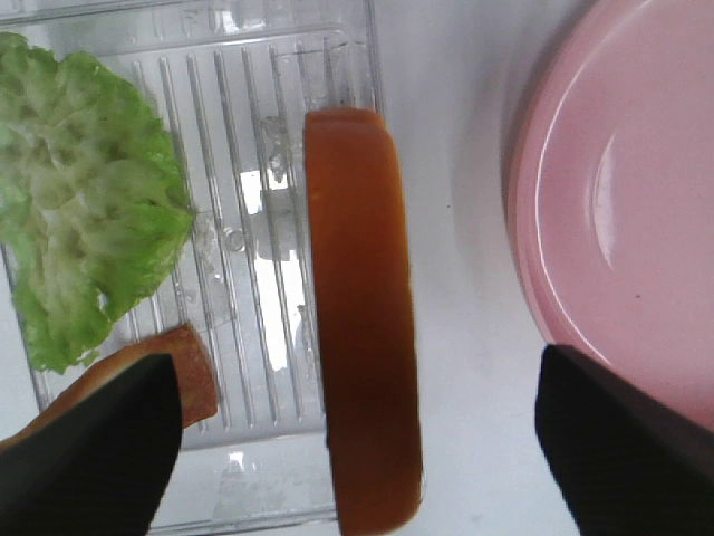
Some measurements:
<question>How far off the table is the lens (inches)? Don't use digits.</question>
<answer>Nine inches.</answer>
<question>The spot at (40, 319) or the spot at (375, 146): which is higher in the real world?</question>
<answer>The spot at (375, 146).</answer>
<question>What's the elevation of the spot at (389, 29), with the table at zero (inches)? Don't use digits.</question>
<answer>Zero inches.</answer>
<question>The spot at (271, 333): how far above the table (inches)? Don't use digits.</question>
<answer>Zero inches.</answer>
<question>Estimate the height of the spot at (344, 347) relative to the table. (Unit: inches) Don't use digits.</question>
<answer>Six inches.</answer>
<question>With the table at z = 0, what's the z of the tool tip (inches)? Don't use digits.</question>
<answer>Five inches.</answer>
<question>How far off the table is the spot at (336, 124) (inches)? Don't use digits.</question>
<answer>Five inches.</answer>
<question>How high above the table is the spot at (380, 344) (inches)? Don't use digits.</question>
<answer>Five inches.</answer>
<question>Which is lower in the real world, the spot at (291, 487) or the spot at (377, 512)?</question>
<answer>The spot at (291, 487).</answer>
